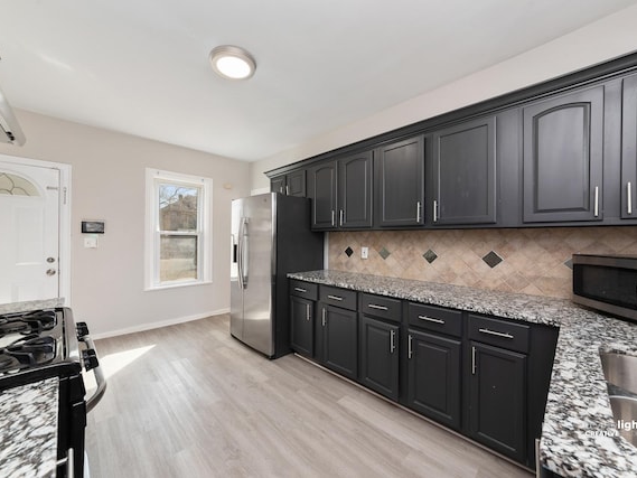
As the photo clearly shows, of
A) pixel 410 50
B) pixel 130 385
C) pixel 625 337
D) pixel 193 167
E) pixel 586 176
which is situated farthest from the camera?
pixel 193 167

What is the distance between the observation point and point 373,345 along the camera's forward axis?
90.2 inches

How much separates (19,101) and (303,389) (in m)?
3.92

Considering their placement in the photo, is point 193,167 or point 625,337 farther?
point 193,167

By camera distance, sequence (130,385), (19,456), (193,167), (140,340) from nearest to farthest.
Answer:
(19,456) < (130,385) < (140,340) < (193,167)

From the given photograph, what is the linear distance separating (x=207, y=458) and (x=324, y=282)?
5.05ft

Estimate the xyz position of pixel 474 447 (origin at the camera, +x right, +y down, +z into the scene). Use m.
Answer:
(0.99, 1.33, 1.78)

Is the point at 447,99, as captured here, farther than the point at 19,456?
Yes

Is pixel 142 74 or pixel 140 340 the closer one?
pixel 142 74

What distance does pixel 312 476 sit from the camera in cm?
155

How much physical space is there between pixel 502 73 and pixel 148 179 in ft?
13.4

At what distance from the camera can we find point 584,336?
123cm

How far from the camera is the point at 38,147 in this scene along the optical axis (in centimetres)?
294

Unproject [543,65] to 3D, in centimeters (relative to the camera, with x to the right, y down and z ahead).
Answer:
(155, -120, 195)

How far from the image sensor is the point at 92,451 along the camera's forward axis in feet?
5.43

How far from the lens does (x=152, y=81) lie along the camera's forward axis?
234cm

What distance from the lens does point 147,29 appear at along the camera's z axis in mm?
1763

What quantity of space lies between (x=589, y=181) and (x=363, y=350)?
1.88m

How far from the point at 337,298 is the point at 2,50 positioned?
317 cm

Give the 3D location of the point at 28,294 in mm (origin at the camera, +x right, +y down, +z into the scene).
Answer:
(-3121, 604, 2882)

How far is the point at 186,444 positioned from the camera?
175cm

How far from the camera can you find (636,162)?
1452 millimetres

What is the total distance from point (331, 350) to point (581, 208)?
83.0 inches
